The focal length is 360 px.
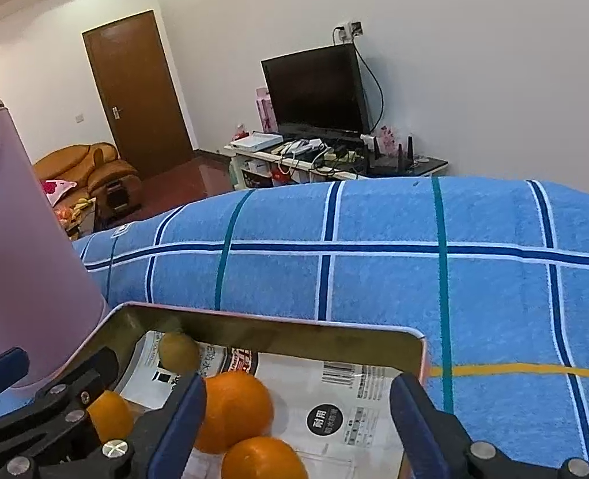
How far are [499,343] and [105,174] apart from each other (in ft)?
10.98

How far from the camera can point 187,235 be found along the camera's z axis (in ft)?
0.96

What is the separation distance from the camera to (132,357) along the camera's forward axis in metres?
0.23

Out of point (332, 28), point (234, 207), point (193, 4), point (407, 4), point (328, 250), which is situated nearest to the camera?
point (328, 250)

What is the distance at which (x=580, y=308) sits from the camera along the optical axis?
171mm

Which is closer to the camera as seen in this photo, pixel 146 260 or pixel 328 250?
pixel 328 250

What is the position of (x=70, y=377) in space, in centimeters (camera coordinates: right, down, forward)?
(-9.4, 5.4, 11.7)

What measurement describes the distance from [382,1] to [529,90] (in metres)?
0.75

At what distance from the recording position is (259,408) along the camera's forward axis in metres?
0.15

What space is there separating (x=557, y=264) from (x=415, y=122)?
56.90 inches

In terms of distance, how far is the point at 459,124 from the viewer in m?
1.29

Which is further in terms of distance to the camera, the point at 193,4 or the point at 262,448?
the point at 193,4

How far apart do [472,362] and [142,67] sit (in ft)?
14.80

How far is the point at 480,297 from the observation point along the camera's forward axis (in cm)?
19.7

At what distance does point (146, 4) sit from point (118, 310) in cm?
463.9

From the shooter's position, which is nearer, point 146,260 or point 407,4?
point 146,260

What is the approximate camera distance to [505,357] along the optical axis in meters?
0.17

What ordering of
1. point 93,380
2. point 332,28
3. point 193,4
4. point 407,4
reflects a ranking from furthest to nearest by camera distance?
point 193,4, point 332,28, point 407,4, point 93,380

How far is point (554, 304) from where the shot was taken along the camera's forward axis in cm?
17.9

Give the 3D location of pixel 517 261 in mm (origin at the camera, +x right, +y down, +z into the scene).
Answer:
(146, 10, 198)

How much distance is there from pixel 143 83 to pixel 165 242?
4255 mm

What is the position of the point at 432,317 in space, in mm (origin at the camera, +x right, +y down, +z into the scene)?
(84, 46, 200)

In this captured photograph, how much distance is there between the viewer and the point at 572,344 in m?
0.16
